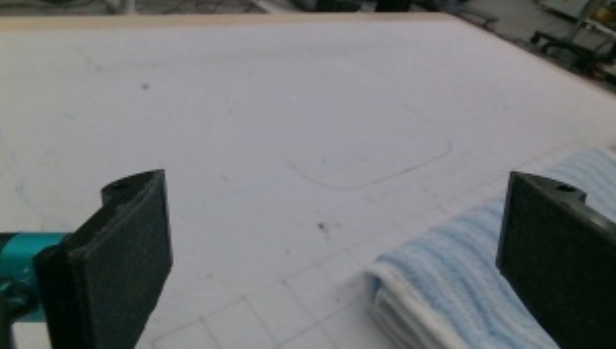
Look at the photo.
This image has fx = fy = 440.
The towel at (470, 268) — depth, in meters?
0.22 meters.
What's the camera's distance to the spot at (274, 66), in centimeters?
37 centimeters.
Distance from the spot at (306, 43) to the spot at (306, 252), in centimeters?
27 centimeters.
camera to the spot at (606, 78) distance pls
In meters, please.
3.12 meters.
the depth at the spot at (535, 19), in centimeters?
377 centimeters.
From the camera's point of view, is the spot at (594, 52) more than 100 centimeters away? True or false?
True.
